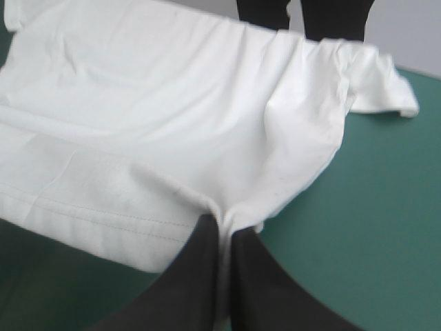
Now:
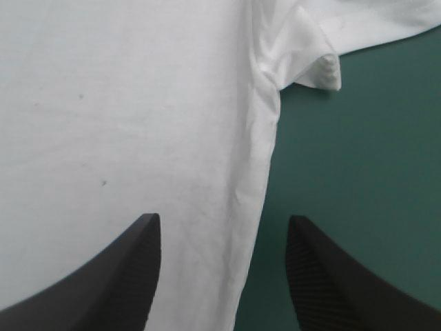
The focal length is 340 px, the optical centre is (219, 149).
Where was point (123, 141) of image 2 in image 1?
[240, 177]
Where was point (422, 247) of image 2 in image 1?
[397, 250]
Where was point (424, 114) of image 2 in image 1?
[400, 181]
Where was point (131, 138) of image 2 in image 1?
[244, 176]
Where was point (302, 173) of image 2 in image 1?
[334, 204]
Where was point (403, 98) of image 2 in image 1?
[389, 172]
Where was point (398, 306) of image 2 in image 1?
on the gripper
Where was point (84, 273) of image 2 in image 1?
on the gripper
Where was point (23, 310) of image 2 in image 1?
on the gripper
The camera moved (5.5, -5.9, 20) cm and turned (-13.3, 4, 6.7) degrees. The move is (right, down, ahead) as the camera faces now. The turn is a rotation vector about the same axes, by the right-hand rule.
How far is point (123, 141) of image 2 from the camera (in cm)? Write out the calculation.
Match in image 1: (240, 177)
Lens distortion: small
Corrected for the turn = (240, 177) rotated by (13.3, -4, -6.7) degrees = (215, 97)
Parallax in x = 215 - 123 = 92 px
Pixels from centre = 215 - 219 = -4 px
Depth = (focal length · move right - pixels from centre · move ahead) / parallax = (340 · 5.5 - (-4) · 20) / 92 = (1870 - (-80)) / 92 = 1950 / 92 = 21.2 cm
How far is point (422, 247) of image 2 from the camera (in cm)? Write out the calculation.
Match in image 1: (397, 250)
Lens distortion: small
Corrected for the turn = (397, 250) rotated by (13.3, -4, -6.7) degrees = (368, 148)
Parallax in y = 148 - 247 = -99 px
Pixels from centre = 148 - 149 = -1 px
Depth = (focal length · move down - pixels from centre · move ahead) / parallax = (340 · (-5.9) - (-1) · 20) / (-99) = (-2006 - (-20)) / (-99) = -1986 / (-99) = 20.1 cm
